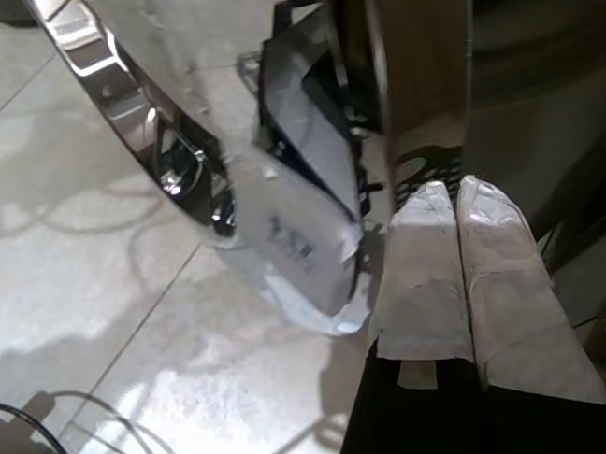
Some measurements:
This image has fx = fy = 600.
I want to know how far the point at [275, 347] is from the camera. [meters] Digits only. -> 0.781
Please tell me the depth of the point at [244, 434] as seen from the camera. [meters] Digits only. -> 0.745
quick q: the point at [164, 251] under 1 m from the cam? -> yes
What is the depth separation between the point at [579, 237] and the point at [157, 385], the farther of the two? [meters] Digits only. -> 0.161
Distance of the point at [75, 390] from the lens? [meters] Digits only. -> 0.767
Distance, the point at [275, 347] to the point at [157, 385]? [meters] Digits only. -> 0.144
